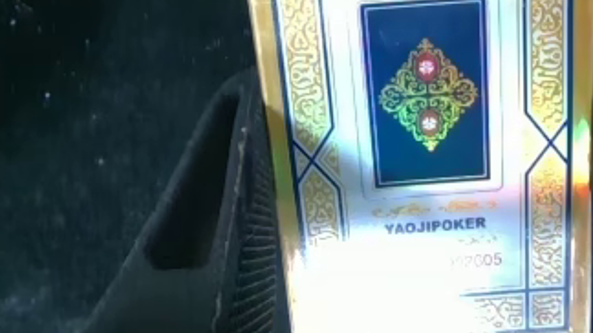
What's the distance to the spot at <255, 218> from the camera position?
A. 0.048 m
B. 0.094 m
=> B
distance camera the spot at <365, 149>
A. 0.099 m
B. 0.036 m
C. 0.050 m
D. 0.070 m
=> A
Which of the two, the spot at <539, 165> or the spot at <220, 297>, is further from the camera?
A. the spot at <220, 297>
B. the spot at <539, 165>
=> B
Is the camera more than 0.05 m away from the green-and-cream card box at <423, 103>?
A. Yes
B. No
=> A
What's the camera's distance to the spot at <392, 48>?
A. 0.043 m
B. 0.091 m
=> B
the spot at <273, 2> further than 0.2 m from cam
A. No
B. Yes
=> A
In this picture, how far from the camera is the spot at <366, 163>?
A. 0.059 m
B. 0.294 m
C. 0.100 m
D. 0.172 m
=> C
